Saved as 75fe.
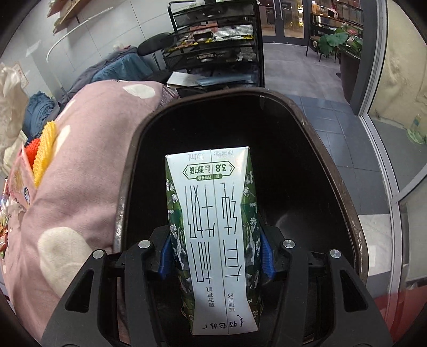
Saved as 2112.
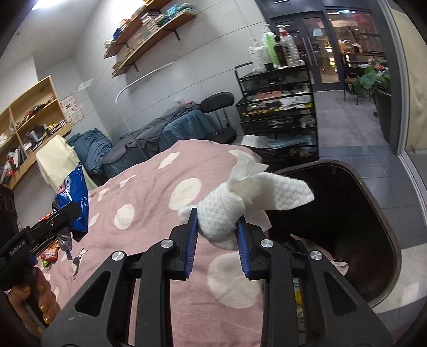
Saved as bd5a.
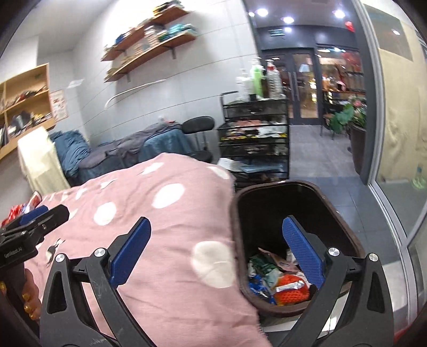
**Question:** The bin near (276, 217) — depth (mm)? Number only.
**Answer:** 416

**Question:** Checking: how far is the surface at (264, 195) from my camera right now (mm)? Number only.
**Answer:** 392

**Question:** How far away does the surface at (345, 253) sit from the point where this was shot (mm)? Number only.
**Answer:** 195

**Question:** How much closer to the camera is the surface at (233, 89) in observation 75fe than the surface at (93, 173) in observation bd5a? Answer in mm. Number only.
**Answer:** 1045

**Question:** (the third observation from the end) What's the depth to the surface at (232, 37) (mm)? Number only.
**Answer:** 390

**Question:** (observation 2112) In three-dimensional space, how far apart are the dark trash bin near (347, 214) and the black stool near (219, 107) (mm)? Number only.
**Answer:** 1192

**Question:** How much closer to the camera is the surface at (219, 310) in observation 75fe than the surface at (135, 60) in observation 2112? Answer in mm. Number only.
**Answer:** 1267

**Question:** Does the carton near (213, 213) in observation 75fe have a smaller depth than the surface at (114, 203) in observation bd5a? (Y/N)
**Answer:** Y

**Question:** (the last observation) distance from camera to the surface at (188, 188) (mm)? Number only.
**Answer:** 331

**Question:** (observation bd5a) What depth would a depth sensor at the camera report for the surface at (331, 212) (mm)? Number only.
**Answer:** 260

